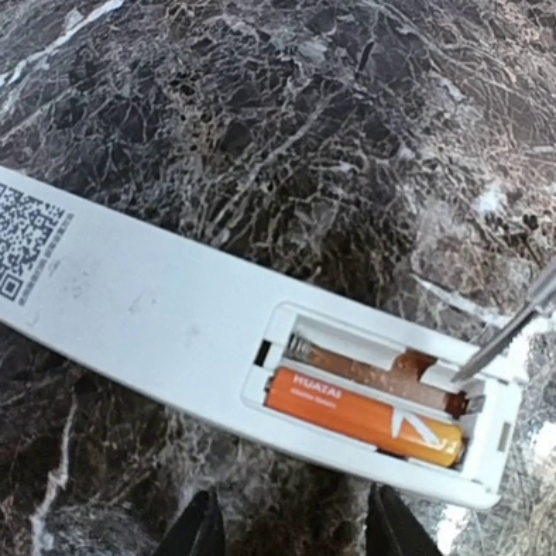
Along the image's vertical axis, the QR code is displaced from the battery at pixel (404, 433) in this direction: up.
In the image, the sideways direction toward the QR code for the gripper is left.
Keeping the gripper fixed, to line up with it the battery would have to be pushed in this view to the left.
